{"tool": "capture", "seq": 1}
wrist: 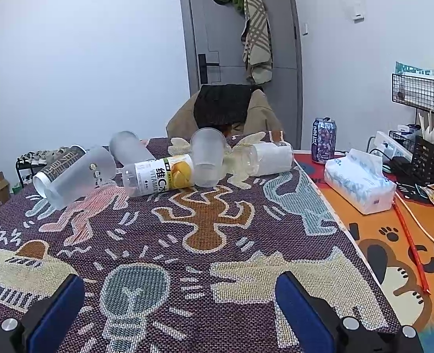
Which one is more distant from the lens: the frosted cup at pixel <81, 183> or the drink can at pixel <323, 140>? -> the drink can
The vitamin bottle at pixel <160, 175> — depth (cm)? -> 41.6 cm
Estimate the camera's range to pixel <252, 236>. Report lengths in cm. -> 32.1 cm
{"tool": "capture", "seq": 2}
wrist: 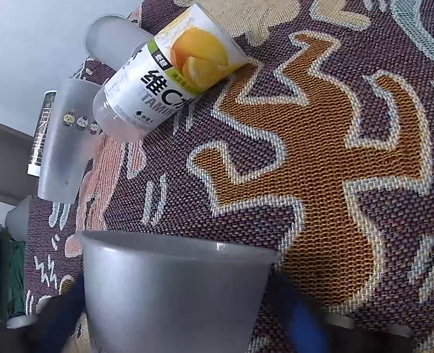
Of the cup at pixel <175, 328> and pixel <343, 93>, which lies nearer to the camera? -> the cup at pixel <175, 328>
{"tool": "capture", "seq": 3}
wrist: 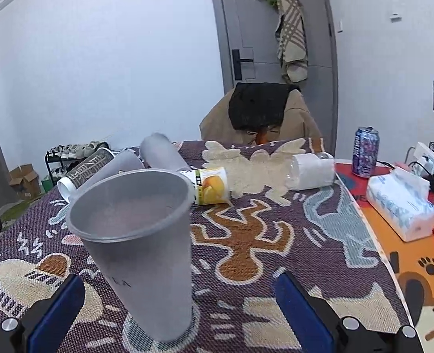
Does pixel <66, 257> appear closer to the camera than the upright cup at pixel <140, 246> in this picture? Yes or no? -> no
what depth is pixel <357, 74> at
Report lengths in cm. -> 127.7 cm
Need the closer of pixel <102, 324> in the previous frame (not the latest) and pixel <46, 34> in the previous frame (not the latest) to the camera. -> pixel <102, 324> in the previous frame (not the latest)
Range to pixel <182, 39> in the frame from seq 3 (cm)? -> 159.1 cm
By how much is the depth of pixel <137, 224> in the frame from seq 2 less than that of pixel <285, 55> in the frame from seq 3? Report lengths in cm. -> 127.9 cm
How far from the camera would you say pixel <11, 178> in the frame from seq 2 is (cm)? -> 186.1 cm
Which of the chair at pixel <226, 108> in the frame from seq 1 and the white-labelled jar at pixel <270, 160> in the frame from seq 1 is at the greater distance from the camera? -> the chair
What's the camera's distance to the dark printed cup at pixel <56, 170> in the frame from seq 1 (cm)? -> 44.4 cm
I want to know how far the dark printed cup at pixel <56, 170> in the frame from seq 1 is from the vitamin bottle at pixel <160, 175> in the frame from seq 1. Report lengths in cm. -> 24.8 cm
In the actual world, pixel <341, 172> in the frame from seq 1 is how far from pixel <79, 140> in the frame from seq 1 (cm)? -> 202.9 cm
